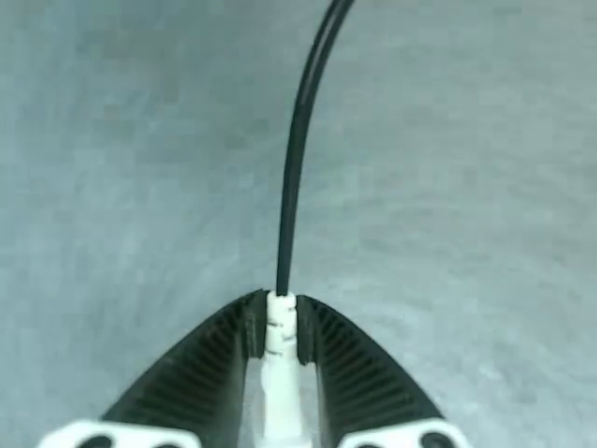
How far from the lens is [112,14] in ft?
0.539

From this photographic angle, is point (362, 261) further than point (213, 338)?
Yes

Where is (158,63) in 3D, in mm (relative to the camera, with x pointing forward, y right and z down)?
(166, -60, -64)

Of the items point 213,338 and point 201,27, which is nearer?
point 213,338

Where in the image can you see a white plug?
(278, 374)

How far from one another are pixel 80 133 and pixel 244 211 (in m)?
0.072

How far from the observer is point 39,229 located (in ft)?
0.565

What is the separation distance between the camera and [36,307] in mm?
175

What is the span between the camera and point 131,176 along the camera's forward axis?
0.558 feet

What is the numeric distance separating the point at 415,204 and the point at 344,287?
0.146 ft

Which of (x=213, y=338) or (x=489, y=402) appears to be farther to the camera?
(x=489, y=402)

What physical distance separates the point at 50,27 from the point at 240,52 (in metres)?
0.075

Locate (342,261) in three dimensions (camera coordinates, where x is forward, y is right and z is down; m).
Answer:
(0.172, 0.014, 0.015)

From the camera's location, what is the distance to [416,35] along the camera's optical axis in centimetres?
16.5

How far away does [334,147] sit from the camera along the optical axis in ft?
0.553

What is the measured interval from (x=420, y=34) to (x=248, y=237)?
105mm

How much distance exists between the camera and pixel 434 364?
17.4 centimetres

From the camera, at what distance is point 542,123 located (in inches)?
6.60
